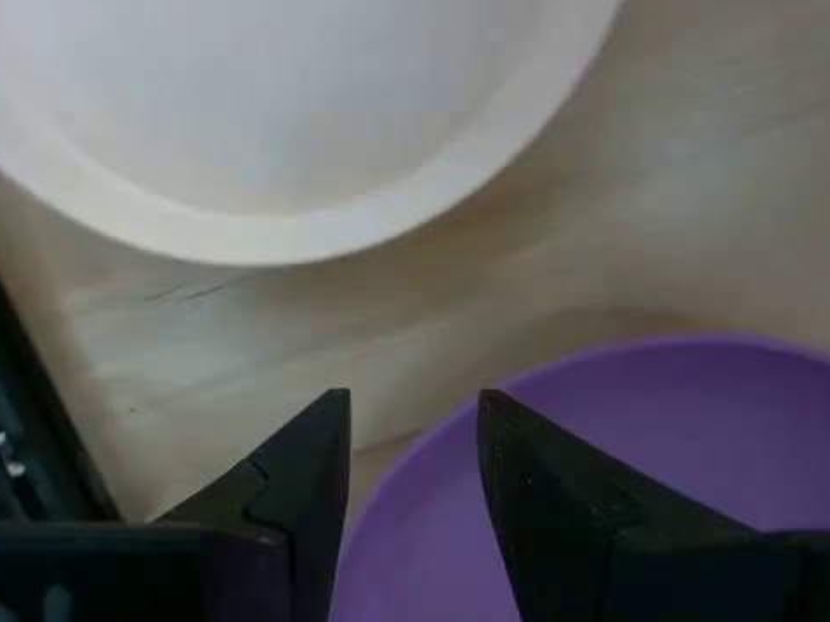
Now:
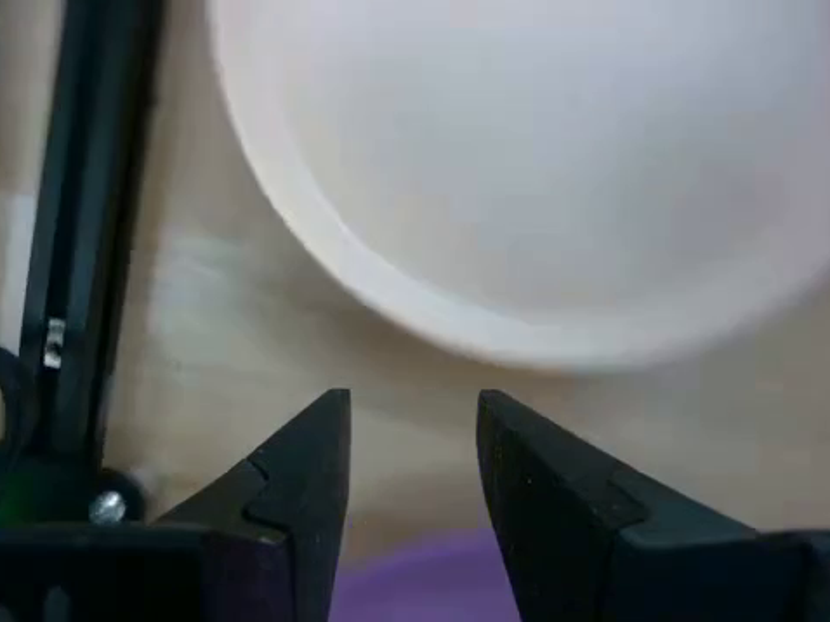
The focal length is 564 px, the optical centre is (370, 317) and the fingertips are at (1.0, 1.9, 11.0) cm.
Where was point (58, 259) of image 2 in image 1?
out of view
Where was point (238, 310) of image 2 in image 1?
[152, 330]
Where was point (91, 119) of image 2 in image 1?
out of view
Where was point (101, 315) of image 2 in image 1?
[35, 407]
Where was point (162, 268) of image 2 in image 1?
[63, 336]
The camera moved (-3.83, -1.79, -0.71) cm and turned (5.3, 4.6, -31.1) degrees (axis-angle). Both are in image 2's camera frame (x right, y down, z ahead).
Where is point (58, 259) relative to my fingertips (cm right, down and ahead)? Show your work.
Match in image 1: out of view, so can't triangulate
Estimated depth ~ 15.9 cm
Right of the camera = (x - centre x) * depth / focal length = (58 - 370) * 15.9 / 564 = -8.8 cm
Down from the camera = (y - centre y) * depth / focal length = (259 - 317) * 15.9 / 564 = -1.6 cm
From the fingertips = (right, down, depth) - fingertips = (-8.8, -1.6, 15.9) - (1.0, 1.9, 11.0) = (-9.8, -3.5, 4.9) cm
Is that point where the fingertips would close? no
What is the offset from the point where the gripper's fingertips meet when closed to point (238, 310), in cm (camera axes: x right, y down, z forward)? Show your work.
Match in image 1: (152, 330)
Lens distortion: small
Without the rotation = (152, 330) rotated by (-5.3, -4.6, 31.1) degrees = (113, 251)
Disparity in x = 113 - 238 = -125 px
Pixels from centre = 113 - 370 = -257 px
Depth = (focal length * move right - pixels from centre * move ahead) / disparity = (564 * (-3.83) - (-257) * (-0.71)) / (-125) = (-2160.12 - 182.47) / (-125) = -2342.59 / (-125) = 18.7 cm
Right of the camera = (x - centre x) * depth / focal length = (238 - 370) * 18.7 / 564 = -4.4 cm
Down from the camera = (y - centre y) * depth / focal length = (310 - 317) * 18.7 / 564 = -0.2 cm
From the fingertips = (right, down, depth) - fingertips = (-4.4, -0.2, 18.7) - (1.0, 1.9, 11.0) = (-5.4, -2.1, 7.7) cm
Is that point where the fingertips would close? no
